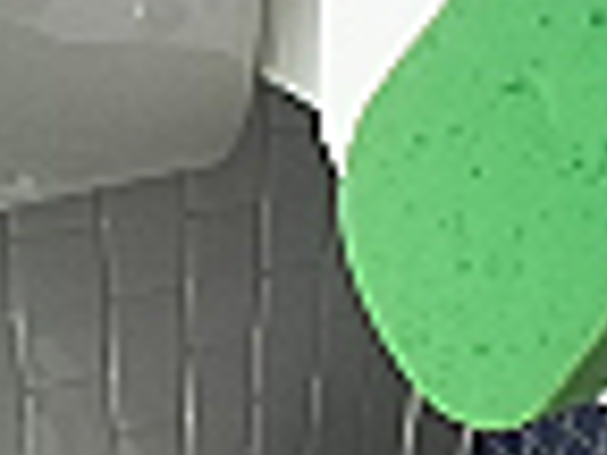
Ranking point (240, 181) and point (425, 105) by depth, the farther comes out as point (240, 181).
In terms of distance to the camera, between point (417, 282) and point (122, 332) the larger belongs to point (122, 332).
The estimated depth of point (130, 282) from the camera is 73.5 centimeters.
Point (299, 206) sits 80.3 centimeters from the camera.
